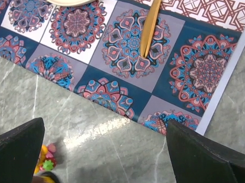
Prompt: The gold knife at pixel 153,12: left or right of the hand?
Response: Right, judging by the image.

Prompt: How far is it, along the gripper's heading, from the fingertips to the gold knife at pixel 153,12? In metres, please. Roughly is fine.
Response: It's 0.22 metres.

